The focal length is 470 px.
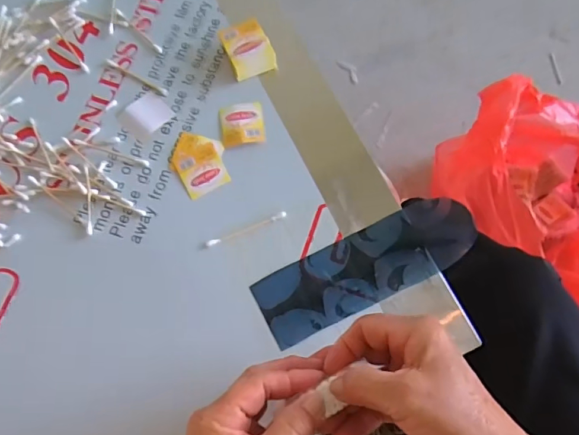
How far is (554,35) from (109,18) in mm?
919

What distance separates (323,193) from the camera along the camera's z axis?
42.0 centimetres

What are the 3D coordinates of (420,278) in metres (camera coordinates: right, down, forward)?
(0.109, 0.051, 0.392)

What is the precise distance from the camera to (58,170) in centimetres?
43.2

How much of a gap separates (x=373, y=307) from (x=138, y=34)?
0.351 m

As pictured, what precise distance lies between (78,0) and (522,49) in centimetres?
83.1

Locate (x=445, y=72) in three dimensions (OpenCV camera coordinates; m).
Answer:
(0.313, -0.290, 0.948)

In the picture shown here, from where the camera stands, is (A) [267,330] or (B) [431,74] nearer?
(A) [267,330]

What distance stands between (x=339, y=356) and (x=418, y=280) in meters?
0.114

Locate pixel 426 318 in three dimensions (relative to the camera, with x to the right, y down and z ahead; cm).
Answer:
(8.3, 6.1, 28.6)

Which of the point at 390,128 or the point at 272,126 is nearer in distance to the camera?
the point at 272,126

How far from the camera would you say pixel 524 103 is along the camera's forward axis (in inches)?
27.19

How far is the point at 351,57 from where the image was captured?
3.231ft

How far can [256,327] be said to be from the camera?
0.388m

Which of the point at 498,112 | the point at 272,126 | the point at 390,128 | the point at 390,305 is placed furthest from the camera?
the point at 390,128

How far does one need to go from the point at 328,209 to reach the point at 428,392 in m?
0.191

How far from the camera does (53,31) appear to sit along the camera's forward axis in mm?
481

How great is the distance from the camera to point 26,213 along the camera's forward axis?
0.420 m

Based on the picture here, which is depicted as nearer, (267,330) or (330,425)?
(330,425)

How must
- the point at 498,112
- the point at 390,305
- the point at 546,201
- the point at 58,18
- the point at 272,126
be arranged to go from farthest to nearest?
the point at 546,201 → the point at 498,112 → the point at 58,18 → the point at 272,126 → the point at 390,305

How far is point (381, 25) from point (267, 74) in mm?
663

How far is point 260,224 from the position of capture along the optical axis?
410mm

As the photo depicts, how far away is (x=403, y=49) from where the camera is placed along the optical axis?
0.988 metres
